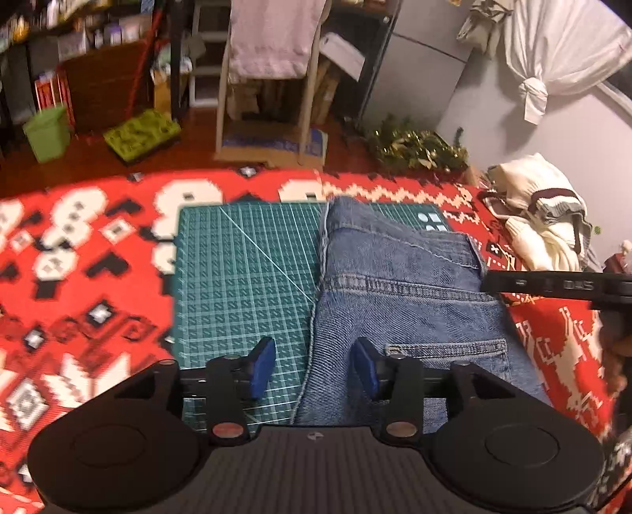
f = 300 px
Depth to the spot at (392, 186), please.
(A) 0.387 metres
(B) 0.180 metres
A
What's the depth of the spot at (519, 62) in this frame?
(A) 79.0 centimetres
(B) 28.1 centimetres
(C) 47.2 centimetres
A
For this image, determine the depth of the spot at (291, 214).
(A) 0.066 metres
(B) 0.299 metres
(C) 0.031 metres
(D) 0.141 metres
B
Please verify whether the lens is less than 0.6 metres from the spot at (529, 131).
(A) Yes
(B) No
B
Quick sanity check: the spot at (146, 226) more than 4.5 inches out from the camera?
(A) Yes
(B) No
A
